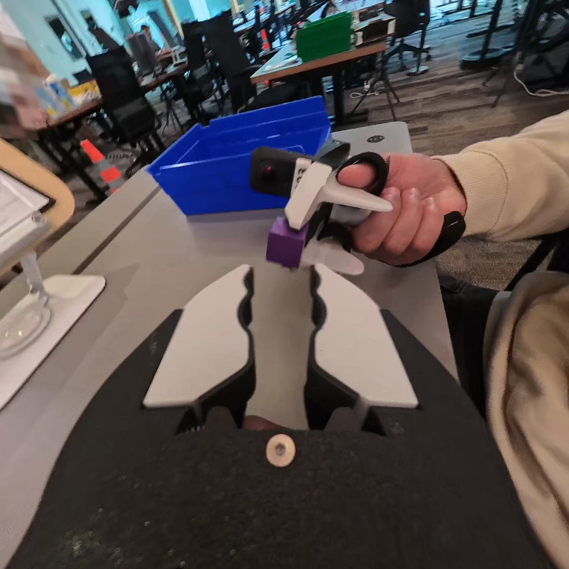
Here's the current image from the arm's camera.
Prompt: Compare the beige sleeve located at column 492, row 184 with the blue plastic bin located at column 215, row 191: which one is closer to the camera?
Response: The beige sleeve.

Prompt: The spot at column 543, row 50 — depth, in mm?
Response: 2111 mm.

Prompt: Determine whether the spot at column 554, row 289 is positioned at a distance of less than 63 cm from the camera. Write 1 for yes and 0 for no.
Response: 1

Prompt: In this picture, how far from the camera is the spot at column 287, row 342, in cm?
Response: 25.6 cm.

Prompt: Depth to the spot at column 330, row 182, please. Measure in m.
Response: 0.154 m.

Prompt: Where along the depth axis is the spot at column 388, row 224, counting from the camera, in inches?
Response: 7.3 in.

